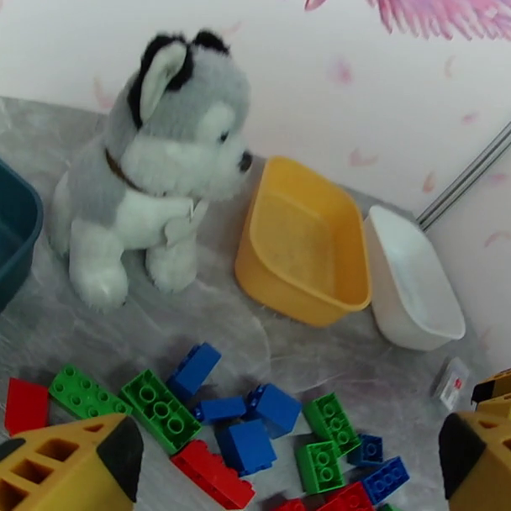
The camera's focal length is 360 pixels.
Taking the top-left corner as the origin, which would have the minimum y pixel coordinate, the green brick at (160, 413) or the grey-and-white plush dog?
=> The grey-and-white plush dog
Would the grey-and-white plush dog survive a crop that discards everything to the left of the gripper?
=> No
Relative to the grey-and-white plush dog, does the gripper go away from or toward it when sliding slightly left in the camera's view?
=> Toward
